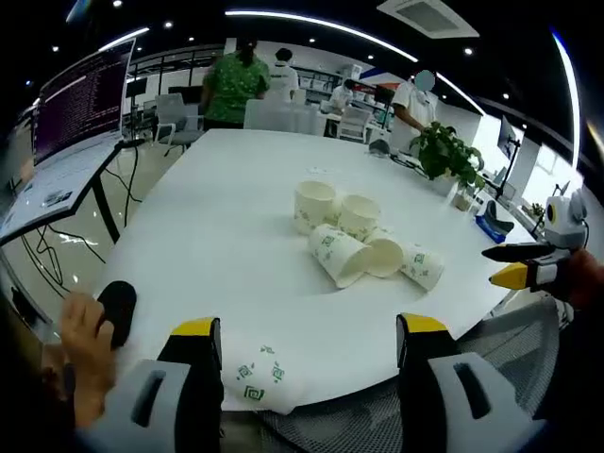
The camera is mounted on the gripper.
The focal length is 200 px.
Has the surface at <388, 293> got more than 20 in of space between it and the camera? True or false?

false

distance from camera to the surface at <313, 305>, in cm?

25.8 cm

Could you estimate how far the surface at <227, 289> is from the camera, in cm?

25.1 cm

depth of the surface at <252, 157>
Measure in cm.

65.8 cm

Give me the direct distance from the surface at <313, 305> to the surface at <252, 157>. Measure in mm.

569 mm

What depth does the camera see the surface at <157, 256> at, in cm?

25.9 cm

